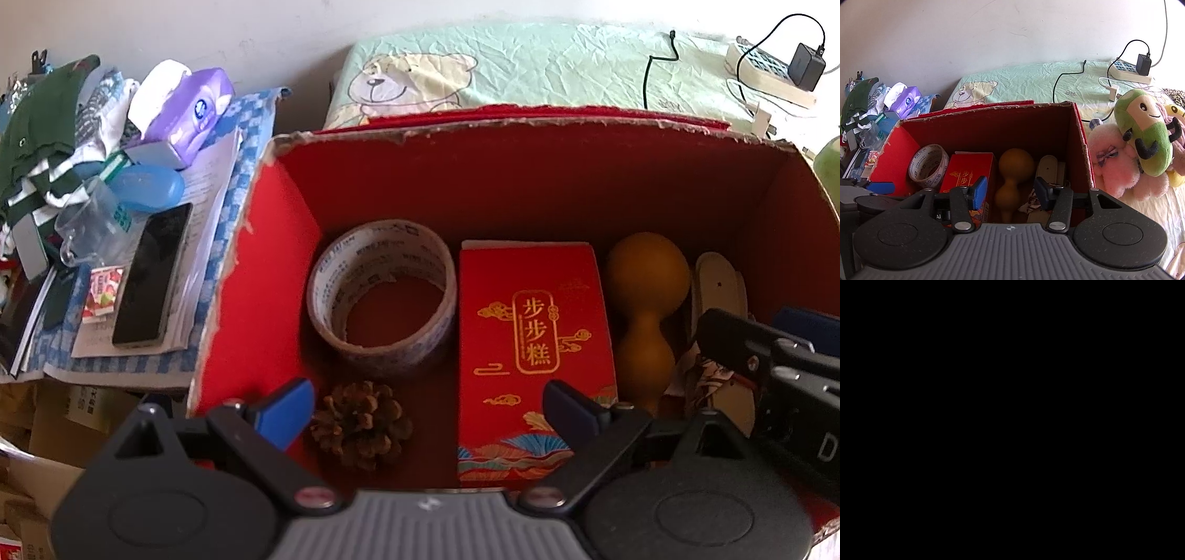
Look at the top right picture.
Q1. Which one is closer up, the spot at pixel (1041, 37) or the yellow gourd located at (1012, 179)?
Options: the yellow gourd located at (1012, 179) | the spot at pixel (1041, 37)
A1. the yellow gourd located at (1012, 179)

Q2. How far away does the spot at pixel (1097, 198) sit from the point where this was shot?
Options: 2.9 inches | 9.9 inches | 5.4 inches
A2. 2.9 inches

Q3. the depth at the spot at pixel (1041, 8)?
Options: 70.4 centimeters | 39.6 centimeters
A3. 39.6 centimeters

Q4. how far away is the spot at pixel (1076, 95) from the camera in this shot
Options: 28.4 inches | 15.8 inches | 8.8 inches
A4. 15.8 inches

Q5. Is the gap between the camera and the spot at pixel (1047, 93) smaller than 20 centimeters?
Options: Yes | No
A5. No

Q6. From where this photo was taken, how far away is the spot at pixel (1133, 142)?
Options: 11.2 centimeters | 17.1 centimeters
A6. 17.1 centimeters

